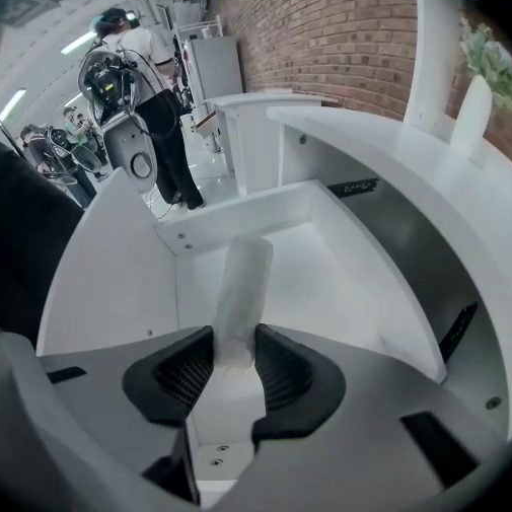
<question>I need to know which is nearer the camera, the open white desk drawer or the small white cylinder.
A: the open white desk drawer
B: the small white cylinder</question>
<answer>B</answer>
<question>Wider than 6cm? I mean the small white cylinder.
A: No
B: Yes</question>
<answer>A</answer>
